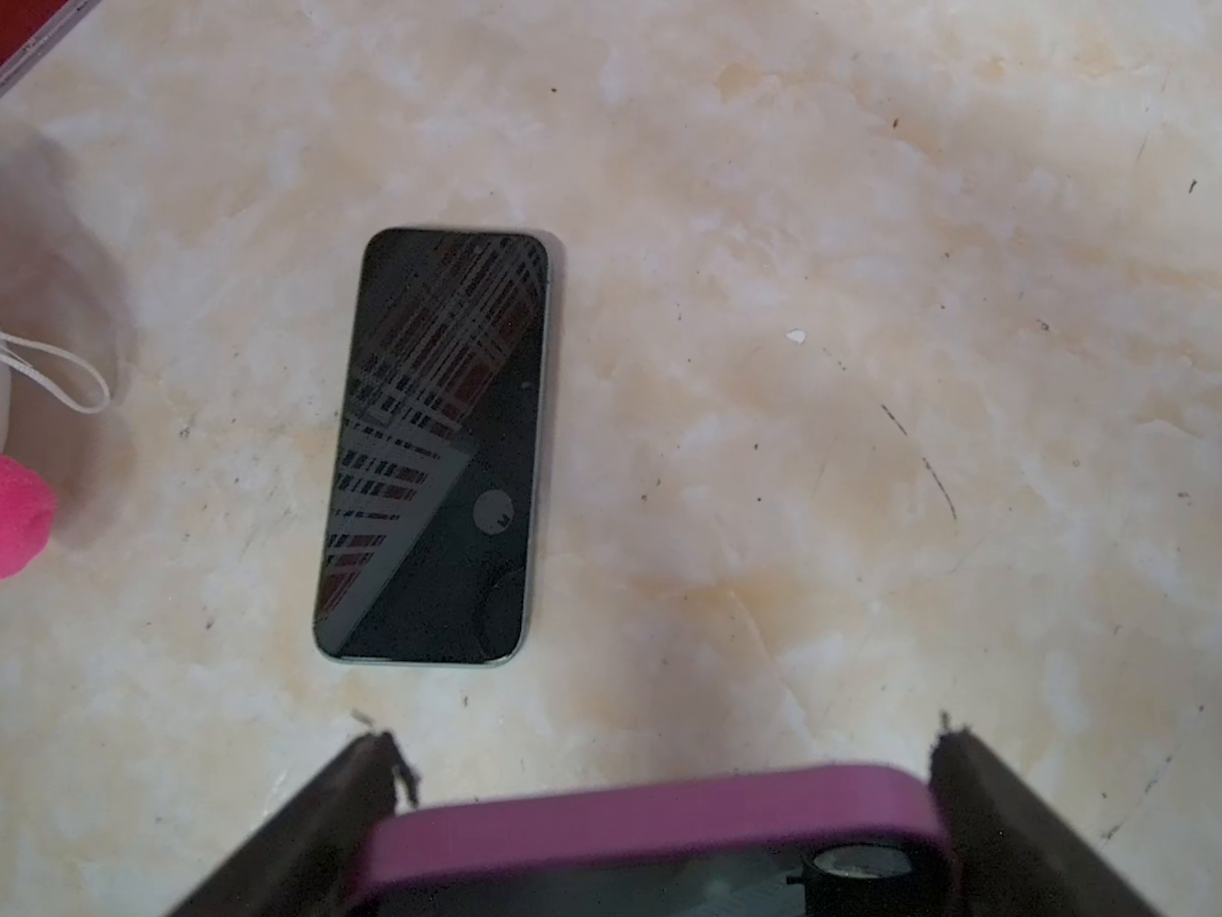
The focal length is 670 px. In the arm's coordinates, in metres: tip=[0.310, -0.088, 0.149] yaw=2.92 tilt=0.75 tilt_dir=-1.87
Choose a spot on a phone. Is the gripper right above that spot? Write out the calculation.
Phone: at (655, 811)
Where the gripper would land: (657, 781)
Offset right in the picture: about -0.001 m
Offset up in the picture: about 0.002 m
Picture right, in the arm's axes = (cos(yaw), sin(yaw)) = (cos(2.92), sin(2.92)) = (-0.976, 0.220)
Picture up, in the arm's axes = (-sin(yaw), cos(yaw)) = (-0.220, -0.976)
Move = offset right * picture right + offset up * picture up = -0.001 * (-0.976, 0.220) + 0.002 * (-0.220, -0.976) = (0.001, -0.002) m
Goal = tip + move = (0.310, -0.088) + (0.001, -0.002) = (0.311, -0.090) m
Distance to move = sqrt(0.001^2 + (-0.002)^2) = 0.002 m
Lined up (within 0.02 m)? 0.002 < 0.02, so yes
